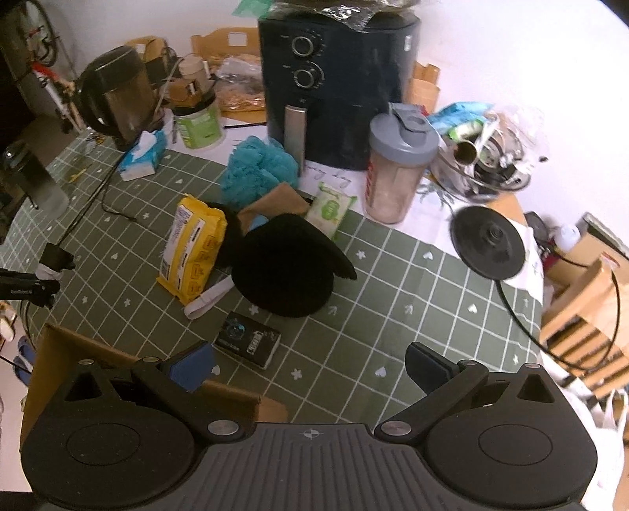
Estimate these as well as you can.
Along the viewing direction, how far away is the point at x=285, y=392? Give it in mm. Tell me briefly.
334 millimeters, roughly.

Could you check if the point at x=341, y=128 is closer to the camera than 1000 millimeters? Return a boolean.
True

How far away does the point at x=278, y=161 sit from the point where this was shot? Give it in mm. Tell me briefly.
Somewhere near 396 millimeters.

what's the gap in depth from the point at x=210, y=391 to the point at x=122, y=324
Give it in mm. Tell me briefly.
180 millimeters behind.

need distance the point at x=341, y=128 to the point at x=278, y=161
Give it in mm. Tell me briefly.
Estimated: 114 millimeters.

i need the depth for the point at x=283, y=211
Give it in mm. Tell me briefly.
Somewhere near 423 millimeters.

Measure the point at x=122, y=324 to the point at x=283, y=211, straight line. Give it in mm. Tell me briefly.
The distance is about 300 millimeters.

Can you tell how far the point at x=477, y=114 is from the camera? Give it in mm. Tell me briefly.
That's 355 millimeters.

